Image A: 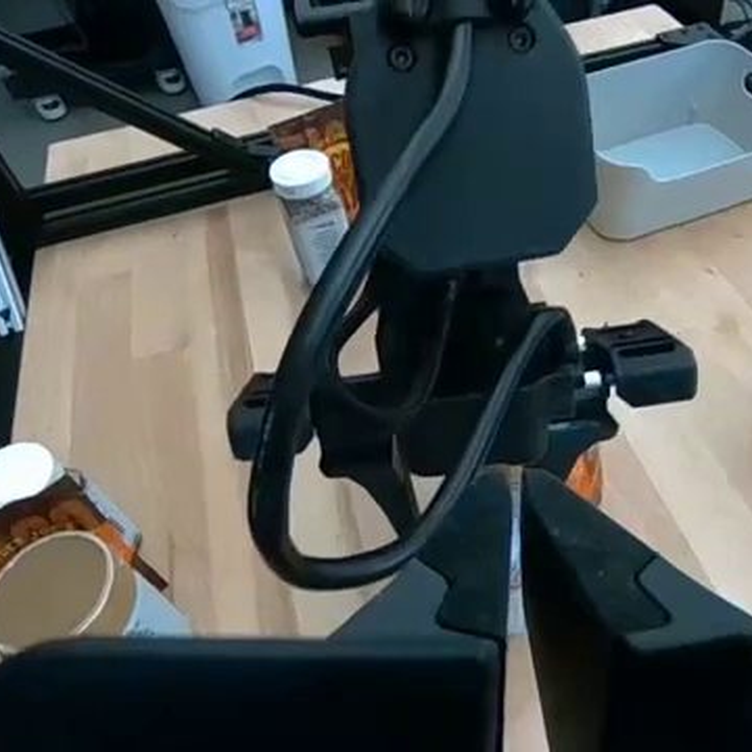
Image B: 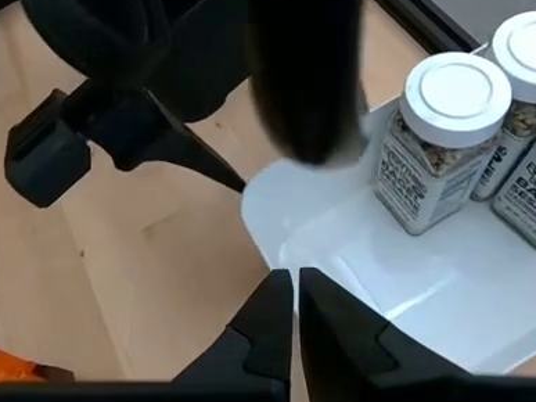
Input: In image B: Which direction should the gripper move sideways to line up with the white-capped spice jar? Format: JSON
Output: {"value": "right"}
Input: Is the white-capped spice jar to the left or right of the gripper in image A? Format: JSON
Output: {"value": "left"}
